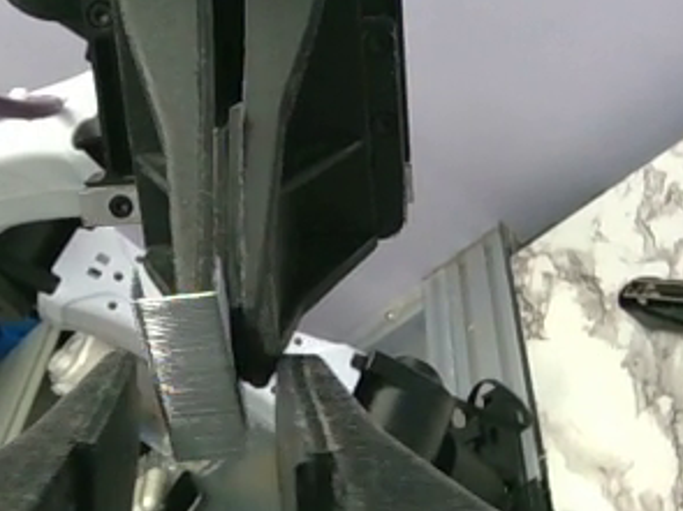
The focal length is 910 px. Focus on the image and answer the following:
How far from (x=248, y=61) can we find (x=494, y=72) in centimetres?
60.9

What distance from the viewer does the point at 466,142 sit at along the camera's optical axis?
0.79 metres

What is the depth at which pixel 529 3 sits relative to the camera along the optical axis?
27.82 inches

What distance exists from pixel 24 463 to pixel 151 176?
0.12 meters

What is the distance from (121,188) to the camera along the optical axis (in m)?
0.22

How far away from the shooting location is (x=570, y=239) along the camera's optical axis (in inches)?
29.65

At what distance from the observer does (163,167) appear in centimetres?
19.5

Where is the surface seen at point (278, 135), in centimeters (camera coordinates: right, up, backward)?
(-1.1, 2.0, -15.5)

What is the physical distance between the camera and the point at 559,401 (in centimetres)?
64.9

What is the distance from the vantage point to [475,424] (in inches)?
26.42

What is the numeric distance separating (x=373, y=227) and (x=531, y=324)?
21.30 inches

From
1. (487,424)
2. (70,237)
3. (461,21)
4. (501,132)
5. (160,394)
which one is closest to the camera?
(160,394)

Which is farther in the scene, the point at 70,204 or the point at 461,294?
the point at 461,294

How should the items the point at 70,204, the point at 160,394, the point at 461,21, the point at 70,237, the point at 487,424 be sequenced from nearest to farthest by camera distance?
the point at 160,394 → the point at 70,204 → the point at 70,237 → the point at 487,424 → the point at 461,21

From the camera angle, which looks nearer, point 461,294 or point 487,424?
point 487,424

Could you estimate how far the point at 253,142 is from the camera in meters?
0.15

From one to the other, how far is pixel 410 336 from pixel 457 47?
0.26 meters

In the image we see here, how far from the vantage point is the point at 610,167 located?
0.79m

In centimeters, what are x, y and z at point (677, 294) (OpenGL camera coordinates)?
(20.8, -2.5, -59.1)

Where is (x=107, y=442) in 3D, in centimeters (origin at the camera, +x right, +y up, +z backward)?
(-2.7, -2.2, -10.4)

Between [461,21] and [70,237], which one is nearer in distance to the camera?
[70,237]

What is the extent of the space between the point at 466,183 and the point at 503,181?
0.03 m

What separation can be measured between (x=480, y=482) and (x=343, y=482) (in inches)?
20.73
